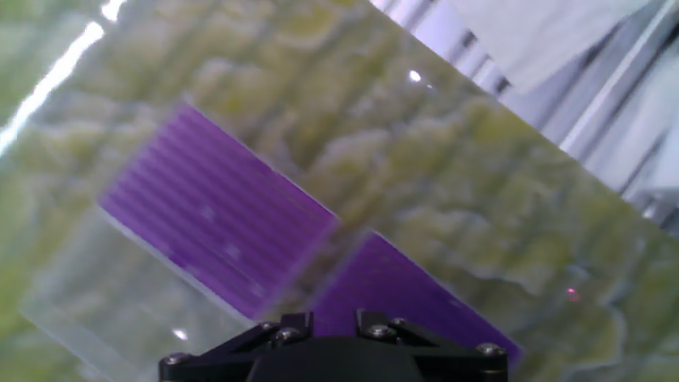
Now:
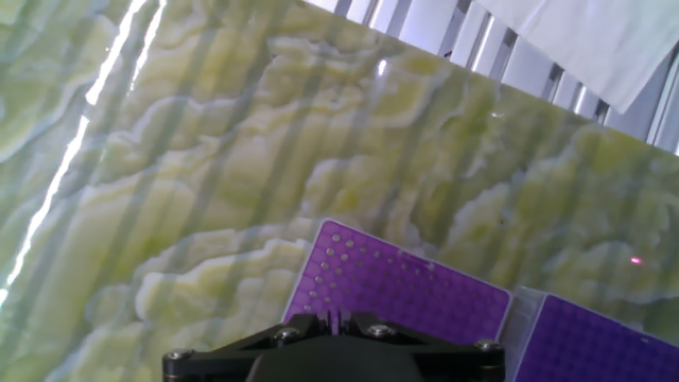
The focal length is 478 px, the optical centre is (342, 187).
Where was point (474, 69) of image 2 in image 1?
[390, 14]
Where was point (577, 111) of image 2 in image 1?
[477, 82]
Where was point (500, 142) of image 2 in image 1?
[392, 91]
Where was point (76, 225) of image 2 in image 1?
out of view
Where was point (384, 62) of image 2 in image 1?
out of view
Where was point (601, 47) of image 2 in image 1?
[518, 26]
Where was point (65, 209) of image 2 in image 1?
out of view
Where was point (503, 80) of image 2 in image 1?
[414, 33]
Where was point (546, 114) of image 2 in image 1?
[445, 75]
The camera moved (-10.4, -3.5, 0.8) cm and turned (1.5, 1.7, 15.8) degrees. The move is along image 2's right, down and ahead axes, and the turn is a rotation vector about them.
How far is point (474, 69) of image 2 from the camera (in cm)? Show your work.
In image 1: (390, 14)
Lens distortion: small
With the camera's turn undone = (390, 14) rotated by (-1.5, -1.7, -15.8) degrees = (329, 24)
Parallax in x = 329 - 474 = -145 px
Pixels from centre = 329 - 342 = -13 px
Depth = (focal length * move right - pixels from centre * move ahead) / parallax = (478 * (-10.4) - (-13) * 0.8) / (-145) = (-4971.2 - (-10.4)) / (-145) = -4960.8 / (-145) = 34.2 cm
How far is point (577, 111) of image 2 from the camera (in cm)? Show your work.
In image 1: (477, 82)
Lens distortion: small
With the camera's turn undone = (477, 82) rotated by (-1.5, -1.7, -15.8) degrees = (430, 65)
Parallax in x = 430 - 577 = -147 px
Pixels from centre = 430 - 342 = 88 px
Depth = (focal length * move right - pixels from centre * move ahead) / parallax = (478 * (-10.4) - 88 * 0.8) / (-147) = (-4971.2 - 70.4) / (-147) = -5041.6 / (-147) = 34.3 cm
